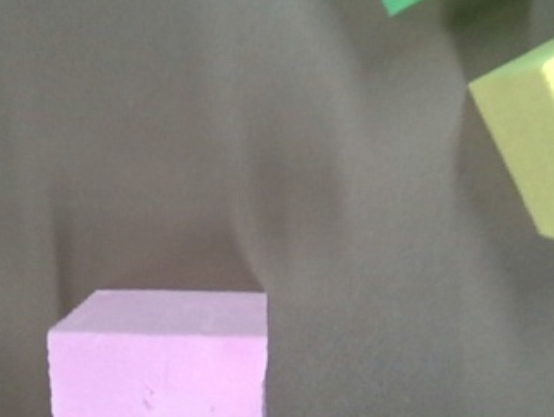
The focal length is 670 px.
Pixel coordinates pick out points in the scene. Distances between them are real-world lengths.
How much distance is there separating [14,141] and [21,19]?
4.4cm

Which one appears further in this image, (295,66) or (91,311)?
(295,66)

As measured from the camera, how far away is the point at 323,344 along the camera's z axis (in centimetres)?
24.5

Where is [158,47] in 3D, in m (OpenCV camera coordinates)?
(-0.042, -0.057, 0.234)

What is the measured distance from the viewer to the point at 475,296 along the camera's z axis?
0.805ft

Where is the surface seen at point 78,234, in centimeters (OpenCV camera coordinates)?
(-7.3, 0.9, 23.9)

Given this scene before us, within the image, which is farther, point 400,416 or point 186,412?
point 400,416

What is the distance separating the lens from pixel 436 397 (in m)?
0.248

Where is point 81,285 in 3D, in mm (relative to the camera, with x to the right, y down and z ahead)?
(-72, 28, 240)

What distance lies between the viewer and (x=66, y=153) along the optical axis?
236 millimetres

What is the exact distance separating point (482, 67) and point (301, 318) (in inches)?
4.31

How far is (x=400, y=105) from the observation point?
0.783 feet

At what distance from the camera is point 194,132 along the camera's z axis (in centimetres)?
23.7

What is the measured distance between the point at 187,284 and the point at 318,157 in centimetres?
6.6

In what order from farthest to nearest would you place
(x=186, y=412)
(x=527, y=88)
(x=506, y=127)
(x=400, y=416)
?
(x=400, y=416) → (x=506, y=127) → (x=527, y=88) → (x=186, y=412)

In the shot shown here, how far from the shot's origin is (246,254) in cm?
24.1

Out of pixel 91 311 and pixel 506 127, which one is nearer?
pixel 91 311

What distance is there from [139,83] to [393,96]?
9.0 cm

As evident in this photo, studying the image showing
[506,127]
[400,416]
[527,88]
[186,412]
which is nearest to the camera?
[186,412]

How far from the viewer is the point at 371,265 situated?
0.243m

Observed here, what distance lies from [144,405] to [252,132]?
106 millimetres

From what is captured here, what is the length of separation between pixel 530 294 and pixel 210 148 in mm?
127

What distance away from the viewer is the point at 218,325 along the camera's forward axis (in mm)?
184
